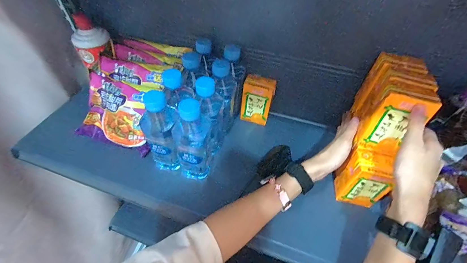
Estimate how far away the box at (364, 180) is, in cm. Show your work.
Opposite edges: (334, 178), (393, 179)
Physical span ≈ 10.6 cm
Apparent span = √((393 − 334)² + (179 − 178)²) = 59 px
Focal length ≈ 220 px
Depth = focal length × physical span ÷ apparent span = 220 × 10.6 ÷ 59 = 39.5 cm
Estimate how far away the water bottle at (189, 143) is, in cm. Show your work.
Opposite edges: (190, 97), (193, 179)
Physical span ≈ 14.5 cm
Apparent span = √((193 − 190)² + (179 − 97)²) = 82 px
Depth = focal length × physical span ÷ apparent span = 220 × 14.5 ÷ 82 = 38.9 cm
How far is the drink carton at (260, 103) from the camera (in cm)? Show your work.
Opposite edges: (262, 76), (250, 122)
Physical span ≈ 10.8 cm
Apparent span = √((262 − 250)² + (122 − 76)²) = 48 px
Depth = focal length × physical span ÷ apparent span = 220 × 10.8 ÷ 48 = 49.5 cm
